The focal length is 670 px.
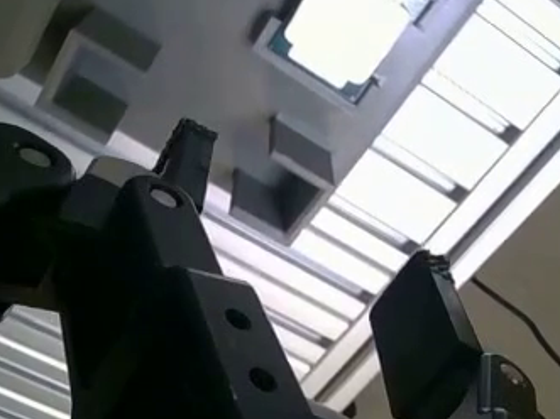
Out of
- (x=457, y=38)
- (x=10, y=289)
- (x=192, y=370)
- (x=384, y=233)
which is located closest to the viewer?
(x=192, y=370)

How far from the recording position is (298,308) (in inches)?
15.05

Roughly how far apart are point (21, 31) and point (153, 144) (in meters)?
0.164

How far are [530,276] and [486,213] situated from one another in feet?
3.567

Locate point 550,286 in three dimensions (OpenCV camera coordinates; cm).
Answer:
(56.0, 16.0, 136.8)

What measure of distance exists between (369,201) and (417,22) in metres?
0.097

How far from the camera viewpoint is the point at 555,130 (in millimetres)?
330

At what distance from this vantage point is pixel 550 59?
0.313 meters

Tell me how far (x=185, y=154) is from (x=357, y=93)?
0.598ft

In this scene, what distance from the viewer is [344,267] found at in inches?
14.52

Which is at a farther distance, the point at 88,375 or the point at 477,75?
the point at 477,75

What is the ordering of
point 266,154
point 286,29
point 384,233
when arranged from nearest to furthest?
point 286,29, point 266,154, point 384,233

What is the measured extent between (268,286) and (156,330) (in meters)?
0.289

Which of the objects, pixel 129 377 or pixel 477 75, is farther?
pixel 477 75

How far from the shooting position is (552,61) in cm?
31.4

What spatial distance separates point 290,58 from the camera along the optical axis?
0.293 metres

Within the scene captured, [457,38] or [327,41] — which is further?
[457,38]

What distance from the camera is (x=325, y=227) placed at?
35.6 cm

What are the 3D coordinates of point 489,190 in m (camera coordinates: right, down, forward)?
(0.109, -0.010, 0.347)

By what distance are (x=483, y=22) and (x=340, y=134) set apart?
0.266 feet

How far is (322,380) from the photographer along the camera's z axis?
40.7cm

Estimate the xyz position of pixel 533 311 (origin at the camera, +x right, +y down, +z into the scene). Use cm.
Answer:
(53.8, 21.7, 140.0)

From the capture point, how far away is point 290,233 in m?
0.306
